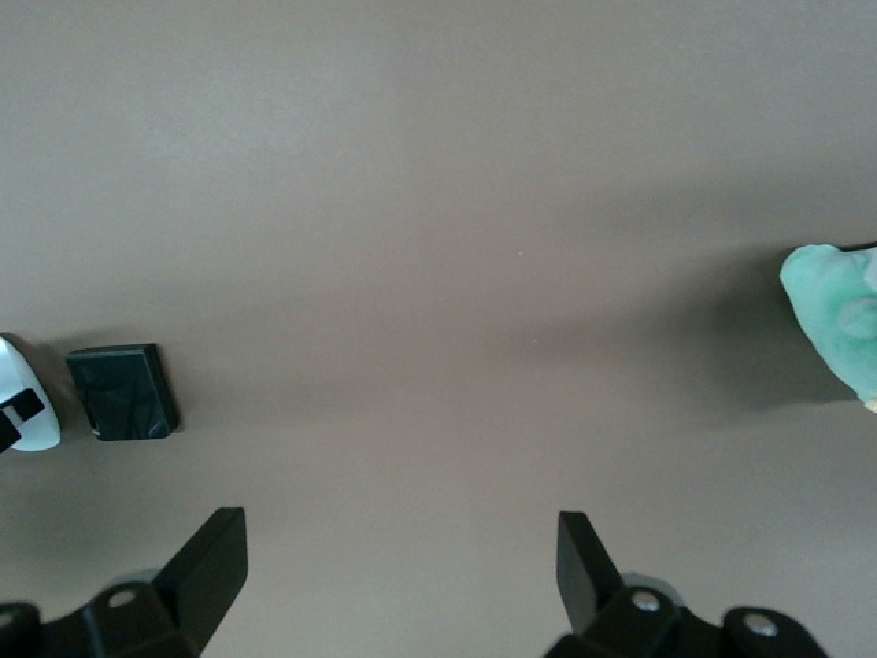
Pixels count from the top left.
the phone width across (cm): 7.7
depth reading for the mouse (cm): 44.6
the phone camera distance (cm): 44.5
